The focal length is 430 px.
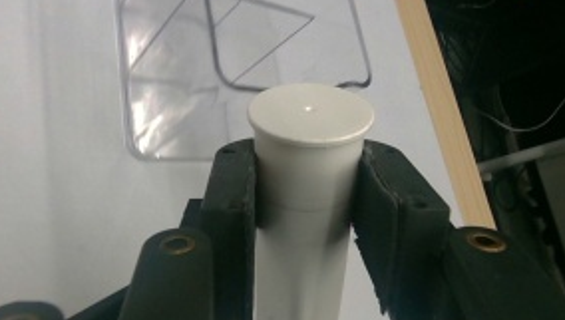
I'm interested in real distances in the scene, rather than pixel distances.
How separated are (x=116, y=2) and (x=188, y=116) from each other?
0.07 m

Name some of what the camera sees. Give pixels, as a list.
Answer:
- clear box (233, 22)

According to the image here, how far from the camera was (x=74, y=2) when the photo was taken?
0.682 ft

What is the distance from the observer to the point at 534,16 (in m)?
1.60

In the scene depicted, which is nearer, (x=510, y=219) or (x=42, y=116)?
(x=42, y=116)

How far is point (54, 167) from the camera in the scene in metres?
0.18

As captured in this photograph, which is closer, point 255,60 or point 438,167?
point 255,60

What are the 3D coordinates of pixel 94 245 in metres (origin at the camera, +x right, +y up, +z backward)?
(-0.080, -0.036, -0.180)

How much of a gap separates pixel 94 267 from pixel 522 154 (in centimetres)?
153.0

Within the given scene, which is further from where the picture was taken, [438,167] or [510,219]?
[510,219]

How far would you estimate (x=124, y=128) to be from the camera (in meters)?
0.20

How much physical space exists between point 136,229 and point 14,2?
0.12 m

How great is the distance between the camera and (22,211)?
16.7 cm

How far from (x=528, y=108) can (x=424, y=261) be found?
186.4 centimetres

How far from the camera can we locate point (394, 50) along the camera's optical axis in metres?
0.38

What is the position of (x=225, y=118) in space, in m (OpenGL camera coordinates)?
(-0.032, 0.024, -0.242)

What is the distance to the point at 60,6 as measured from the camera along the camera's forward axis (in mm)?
202

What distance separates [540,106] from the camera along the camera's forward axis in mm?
1638
